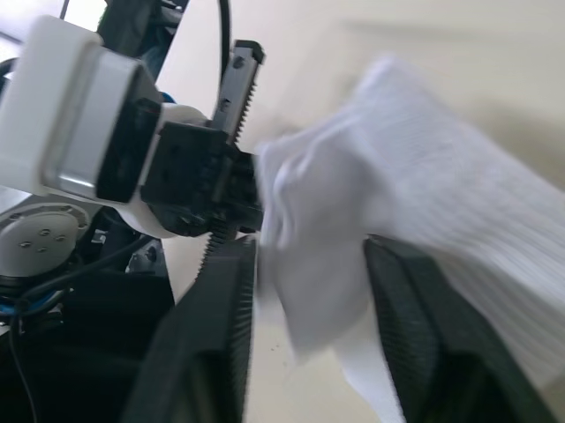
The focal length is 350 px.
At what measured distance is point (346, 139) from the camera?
9.6cm

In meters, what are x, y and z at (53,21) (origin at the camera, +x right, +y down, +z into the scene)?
(-0.060, -0.049, 0.089)

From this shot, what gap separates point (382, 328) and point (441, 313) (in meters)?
0.017

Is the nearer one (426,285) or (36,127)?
(426,285)

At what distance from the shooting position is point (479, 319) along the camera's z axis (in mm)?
64

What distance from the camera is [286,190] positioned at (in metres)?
0.100

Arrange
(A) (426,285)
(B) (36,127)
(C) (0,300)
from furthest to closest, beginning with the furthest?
(C) (0,300) → (B) (36,127) → (A) (426,285)

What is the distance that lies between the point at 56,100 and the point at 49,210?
138 millimetres

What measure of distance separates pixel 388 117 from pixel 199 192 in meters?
0.079

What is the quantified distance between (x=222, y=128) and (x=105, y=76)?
6.2cm

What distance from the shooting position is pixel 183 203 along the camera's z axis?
137mm

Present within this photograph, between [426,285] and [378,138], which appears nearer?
[426,285]

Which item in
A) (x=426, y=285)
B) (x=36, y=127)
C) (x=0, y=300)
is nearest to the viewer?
(x=426, y=285)

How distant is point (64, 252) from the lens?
24.0 centimetres

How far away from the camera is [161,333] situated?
6.2cm

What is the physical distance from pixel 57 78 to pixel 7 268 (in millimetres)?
186

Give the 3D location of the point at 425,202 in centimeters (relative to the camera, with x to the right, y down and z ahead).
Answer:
(3.7, -0.2, 9.0)

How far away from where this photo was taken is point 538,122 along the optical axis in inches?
4.23

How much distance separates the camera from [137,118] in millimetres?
107

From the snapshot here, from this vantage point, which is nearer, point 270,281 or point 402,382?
point 402,382

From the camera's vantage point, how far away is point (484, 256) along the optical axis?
0.082m

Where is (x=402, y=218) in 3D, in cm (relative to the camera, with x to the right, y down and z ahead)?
(3.3, 0.2, 9.5)

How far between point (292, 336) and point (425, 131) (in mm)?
68
